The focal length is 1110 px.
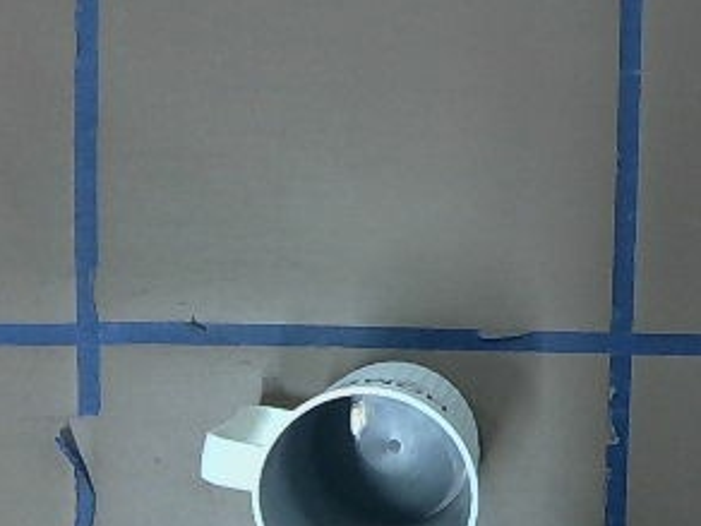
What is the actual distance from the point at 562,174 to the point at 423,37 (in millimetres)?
86

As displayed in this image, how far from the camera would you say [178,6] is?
50.5 centimetres

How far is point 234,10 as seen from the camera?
50.2cm

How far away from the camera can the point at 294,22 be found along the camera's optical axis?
1.636 feet

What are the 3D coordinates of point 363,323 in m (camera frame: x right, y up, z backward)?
(0.006, -0.027, -0.501)

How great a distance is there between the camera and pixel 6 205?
52.0 centimetres

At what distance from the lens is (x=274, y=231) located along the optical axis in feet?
1.654

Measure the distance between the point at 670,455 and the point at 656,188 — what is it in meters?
0.120

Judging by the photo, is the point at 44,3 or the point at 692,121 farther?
the point at 44,3

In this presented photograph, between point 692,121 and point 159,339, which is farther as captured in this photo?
point 159,339

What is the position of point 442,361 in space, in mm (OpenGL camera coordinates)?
(41, -44, -497)

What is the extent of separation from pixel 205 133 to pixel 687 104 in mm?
213

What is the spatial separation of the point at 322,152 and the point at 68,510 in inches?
7.75

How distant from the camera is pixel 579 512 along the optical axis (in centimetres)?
49.0

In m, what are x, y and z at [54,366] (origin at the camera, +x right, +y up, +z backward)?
(-0.130, -0.046, -0.520)

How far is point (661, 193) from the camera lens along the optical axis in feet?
1.573

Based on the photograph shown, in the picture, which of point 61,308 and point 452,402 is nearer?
point 452,402

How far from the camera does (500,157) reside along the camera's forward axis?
489mm

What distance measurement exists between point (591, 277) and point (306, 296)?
0.127 meters

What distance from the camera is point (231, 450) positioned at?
0.431 metres

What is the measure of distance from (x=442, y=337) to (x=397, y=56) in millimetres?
126
